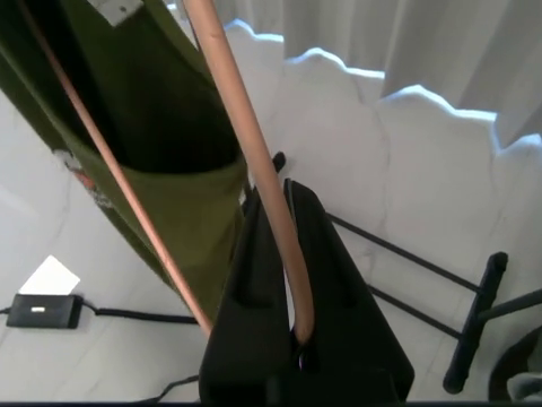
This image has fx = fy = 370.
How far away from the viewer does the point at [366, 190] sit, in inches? 46.7 inches
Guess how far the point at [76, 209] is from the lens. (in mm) 1204 millimetres
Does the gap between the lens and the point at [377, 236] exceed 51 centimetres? Yes
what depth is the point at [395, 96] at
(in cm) 133.1 centimetres
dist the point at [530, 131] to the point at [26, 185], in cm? 167.6 centimetres
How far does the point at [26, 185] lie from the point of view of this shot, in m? 1.249 metres
